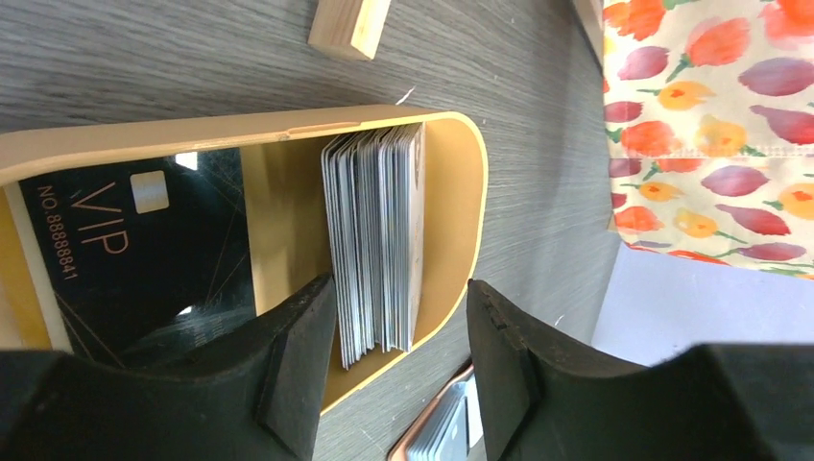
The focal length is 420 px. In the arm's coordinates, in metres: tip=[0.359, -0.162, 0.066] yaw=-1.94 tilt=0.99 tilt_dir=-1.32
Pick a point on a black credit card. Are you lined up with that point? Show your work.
Black credit card: at (139, 221)
Where the gripper would land if lowered straight down: (367, 270)
Offset right in the image ≈ -0.067 m
Offset up in the image ≈ 0.035 m
Image right, in the arm's axes = (cos(yaw), sin(yaw)) = (cos(-1.94), sin(-1.94)) = (-0.361, -0.933)
Image up, in the arm's axes = (-sin(yaw), cos(yaw)) = (0.933, -0.361)
Move = offset right × image right + offset up × image up = -0.067 × (-0.361, -0.933) + 0.035 × (0.933, -0.361) = (0.057, 0.050) m
Goal = tip + move = (0.359, -0.162) + (0.057, 0.050) = (0.416, -0.112) m
Distance to move = √(0.057² + 0.050²) = 0.076 m
Lined up (within 0.02 m)? 0.076 ≥ 0.02, so no
